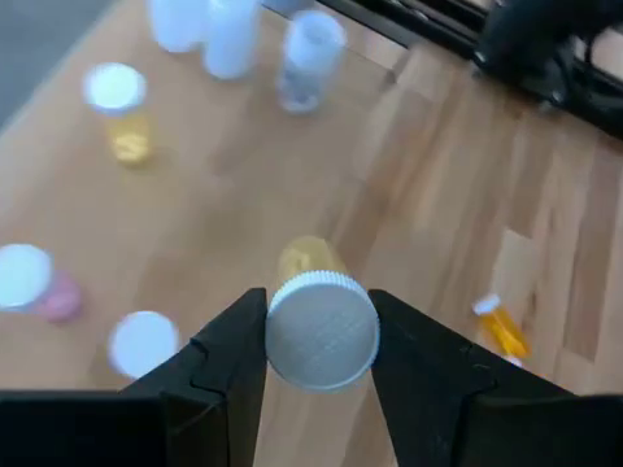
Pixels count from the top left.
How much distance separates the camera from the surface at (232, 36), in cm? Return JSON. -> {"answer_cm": 25.6}
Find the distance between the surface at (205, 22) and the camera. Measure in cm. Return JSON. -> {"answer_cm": 25.9}
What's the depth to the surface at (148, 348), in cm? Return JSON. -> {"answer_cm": 16.7}
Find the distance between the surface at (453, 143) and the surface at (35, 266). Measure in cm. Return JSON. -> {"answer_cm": 45.7}
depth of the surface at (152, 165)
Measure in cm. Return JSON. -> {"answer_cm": 25.2}
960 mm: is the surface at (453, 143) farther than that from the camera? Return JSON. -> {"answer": false}
